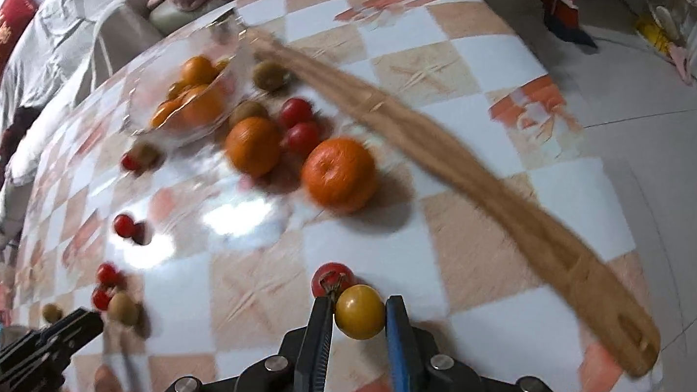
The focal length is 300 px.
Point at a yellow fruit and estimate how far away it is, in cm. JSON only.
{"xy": [359, 310], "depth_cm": 11.6}
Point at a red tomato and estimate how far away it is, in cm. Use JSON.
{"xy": [295, 112], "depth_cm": 17.6}
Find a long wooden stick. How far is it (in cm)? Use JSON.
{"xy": [555, 253], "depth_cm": 12.4}
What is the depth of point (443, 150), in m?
0.155
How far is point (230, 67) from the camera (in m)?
0.173
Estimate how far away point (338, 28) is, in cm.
23.0
